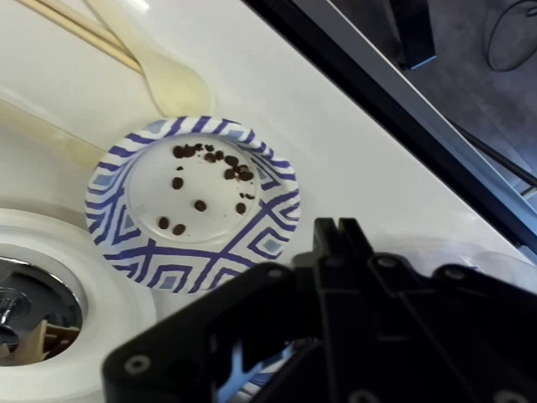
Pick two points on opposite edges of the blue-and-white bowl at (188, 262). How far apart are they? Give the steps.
Real span ≈ 14.2 cm
Opposite edges: (97, 245), (282, 158)
Apparent span = √((282 - 97)² + (245 - 158)²) = 204 px
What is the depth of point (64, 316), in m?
0.36
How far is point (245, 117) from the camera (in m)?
0.29
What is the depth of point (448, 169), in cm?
40.8
